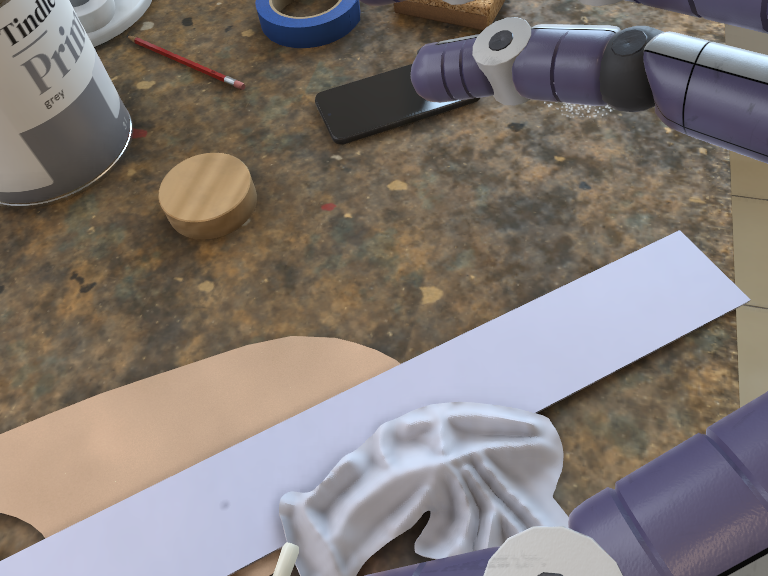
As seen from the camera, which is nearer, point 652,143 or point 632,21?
point 652,143

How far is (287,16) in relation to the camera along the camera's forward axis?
0.679 m

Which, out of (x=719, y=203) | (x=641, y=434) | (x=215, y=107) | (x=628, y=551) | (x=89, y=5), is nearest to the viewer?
(x=628, y=551)

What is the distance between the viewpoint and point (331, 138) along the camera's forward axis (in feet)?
1.995

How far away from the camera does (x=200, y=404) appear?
1.510 ft

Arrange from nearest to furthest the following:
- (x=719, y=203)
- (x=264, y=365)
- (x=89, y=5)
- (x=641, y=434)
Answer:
(x=641, y=434)
(x=264, y=365)
(x=719, y=203)
(x=89, y=5)

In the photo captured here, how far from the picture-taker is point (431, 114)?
0.609 metres

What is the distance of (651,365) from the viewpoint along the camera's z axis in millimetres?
455

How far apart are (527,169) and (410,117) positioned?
12.2cm

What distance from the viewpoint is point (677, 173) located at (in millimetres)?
551

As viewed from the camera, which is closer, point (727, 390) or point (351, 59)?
point (727, 390)

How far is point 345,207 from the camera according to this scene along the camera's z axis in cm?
55.9

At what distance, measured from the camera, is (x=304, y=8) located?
0.728m

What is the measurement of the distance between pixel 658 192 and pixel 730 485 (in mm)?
481

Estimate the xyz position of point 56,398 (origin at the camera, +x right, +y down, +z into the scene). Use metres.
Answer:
(-0.243, 0.082, 0.477)

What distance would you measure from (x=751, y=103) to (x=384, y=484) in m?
0.288

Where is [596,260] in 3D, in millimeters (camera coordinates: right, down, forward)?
(168, -22, 508)

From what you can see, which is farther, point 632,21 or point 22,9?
point 632,21

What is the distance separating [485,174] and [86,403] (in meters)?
0.370

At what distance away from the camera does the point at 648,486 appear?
0.380 ft

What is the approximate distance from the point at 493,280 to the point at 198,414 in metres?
0.242

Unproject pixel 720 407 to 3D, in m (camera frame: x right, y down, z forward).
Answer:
(0.227, 0.081, 0.435)

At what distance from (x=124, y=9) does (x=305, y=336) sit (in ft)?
1.590
